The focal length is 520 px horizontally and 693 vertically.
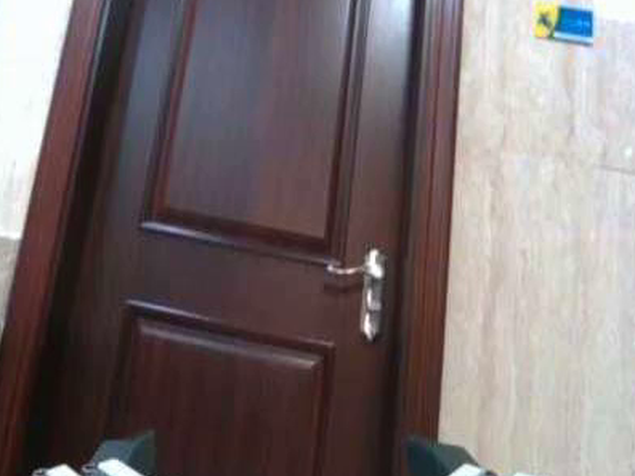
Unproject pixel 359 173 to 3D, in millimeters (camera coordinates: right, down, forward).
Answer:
(90, -106, 1190)

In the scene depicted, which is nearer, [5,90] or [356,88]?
[5,90]

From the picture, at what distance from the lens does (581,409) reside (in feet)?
3.324

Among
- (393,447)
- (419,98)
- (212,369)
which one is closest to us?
(393,447)

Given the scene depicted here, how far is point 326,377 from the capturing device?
42.39 inches

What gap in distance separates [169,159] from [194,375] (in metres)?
0.370

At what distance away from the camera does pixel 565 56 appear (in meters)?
1.195

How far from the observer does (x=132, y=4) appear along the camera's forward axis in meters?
1.224

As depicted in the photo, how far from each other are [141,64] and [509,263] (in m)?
0.861

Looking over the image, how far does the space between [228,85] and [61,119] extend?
375 millimetres

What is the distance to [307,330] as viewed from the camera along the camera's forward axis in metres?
1.095

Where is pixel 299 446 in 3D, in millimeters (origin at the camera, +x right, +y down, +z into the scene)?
(-39, 315, 1040)

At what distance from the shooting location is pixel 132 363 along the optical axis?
3.407ft

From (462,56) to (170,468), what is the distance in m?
0.885

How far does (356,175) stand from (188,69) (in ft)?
1.415

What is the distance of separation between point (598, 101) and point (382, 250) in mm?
501

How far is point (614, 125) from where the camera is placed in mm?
1167

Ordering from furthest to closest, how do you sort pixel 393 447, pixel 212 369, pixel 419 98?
pixel 419 98 > pixel 212 369 > pixel 393 447

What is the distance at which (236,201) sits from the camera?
1146mm

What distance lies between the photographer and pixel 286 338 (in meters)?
1.086

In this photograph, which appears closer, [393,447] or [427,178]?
[393,447]

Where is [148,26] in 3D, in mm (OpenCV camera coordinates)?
(-403, -377, 1221)

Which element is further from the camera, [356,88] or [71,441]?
[356,88]
